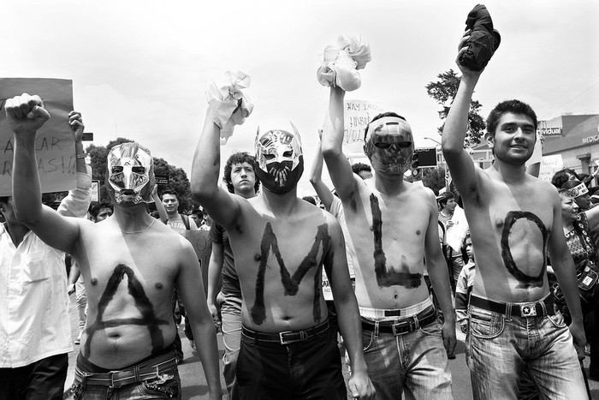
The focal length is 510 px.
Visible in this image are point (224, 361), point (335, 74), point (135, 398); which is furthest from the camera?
point (224, 361)

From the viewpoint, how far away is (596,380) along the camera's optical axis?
18.0 feet

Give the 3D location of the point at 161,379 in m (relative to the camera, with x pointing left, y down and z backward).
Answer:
(0.77, 0.99, -2.83)

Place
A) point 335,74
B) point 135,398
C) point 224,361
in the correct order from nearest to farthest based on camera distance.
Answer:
1. point 135,398
2. point 335,74
3. point 224,361

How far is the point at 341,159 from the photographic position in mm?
3363

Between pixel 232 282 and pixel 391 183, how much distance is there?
1.74 meters

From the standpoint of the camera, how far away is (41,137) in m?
3.42

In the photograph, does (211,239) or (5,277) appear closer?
(5,277)

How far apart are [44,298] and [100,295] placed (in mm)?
1115

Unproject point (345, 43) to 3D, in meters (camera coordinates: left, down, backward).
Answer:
(-0.30, -1.02, -3.31)

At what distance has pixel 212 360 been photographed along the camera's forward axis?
2.95 metres

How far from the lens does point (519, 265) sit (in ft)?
10.7

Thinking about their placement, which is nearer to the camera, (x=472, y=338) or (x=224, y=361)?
(x=472, y=338)

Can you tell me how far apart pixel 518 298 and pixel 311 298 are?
53.7 inches

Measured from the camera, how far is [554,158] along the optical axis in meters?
8.13

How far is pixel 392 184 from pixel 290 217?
94cm

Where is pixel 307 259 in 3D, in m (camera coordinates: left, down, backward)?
(-0.05, 0.35, -2.98)

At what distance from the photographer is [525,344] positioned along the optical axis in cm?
318

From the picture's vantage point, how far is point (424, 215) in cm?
362

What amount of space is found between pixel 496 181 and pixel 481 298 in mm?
796

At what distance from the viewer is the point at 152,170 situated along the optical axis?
325cm

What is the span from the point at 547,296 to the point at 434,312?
72cm
